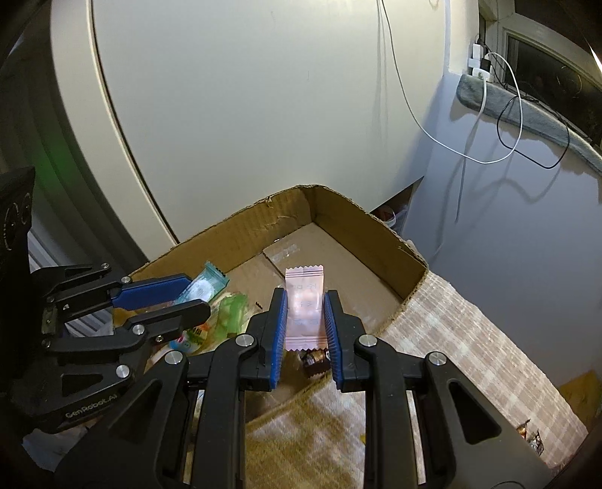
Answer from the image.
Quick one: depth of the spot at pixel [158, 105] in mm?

about 152 mm

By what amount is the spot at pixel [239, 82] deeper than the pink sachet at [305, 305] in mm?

about 60 mm

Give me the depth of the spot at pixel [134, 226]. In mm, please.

about 193 mm

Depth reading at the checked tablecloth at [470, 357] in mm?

about 161 mm

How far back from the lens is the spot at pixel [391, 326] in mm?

about 200 mm

